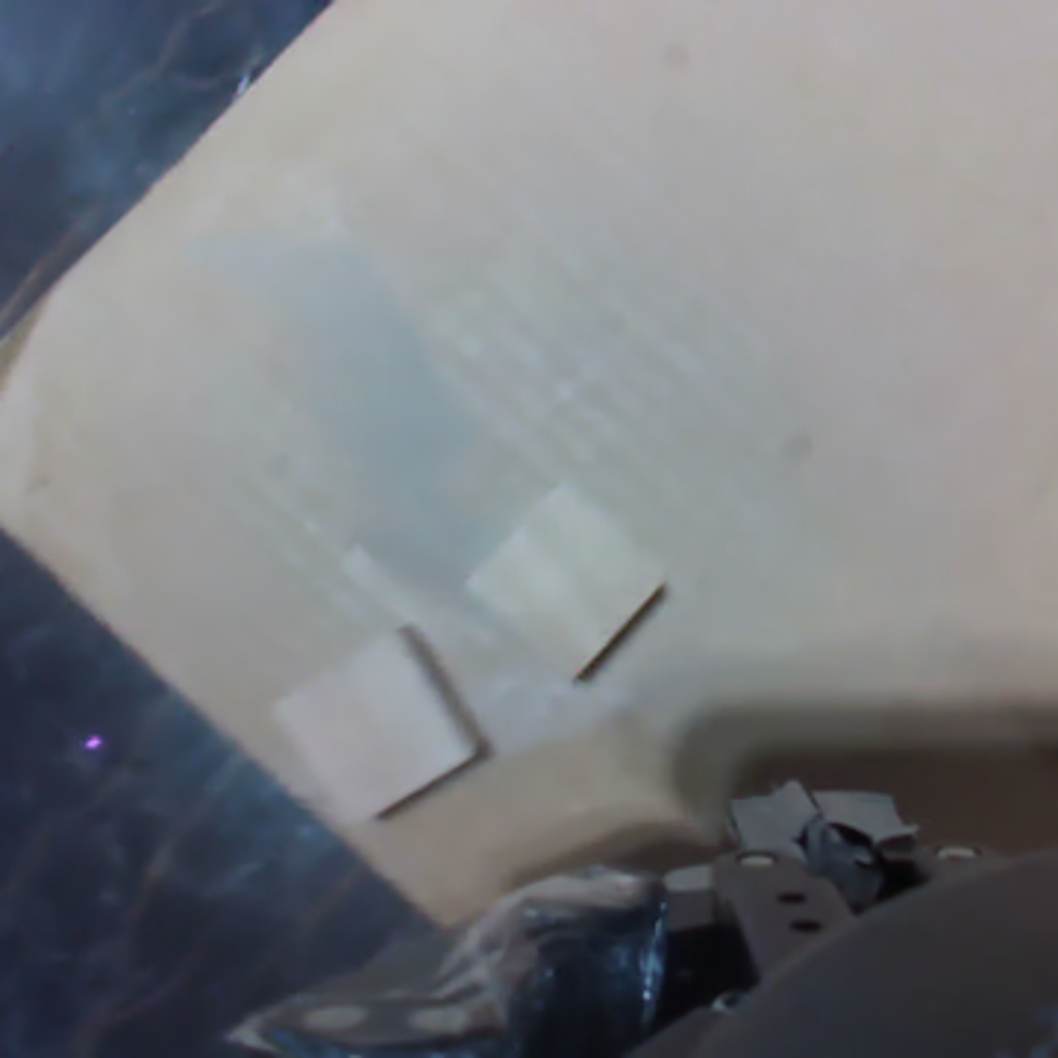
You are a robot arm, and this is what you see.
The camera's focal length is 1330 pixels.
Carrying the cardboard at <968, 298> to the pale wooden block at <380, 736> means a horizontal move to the left in the frame.
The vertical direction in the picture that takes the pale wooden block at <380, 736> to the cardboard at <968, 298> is up.
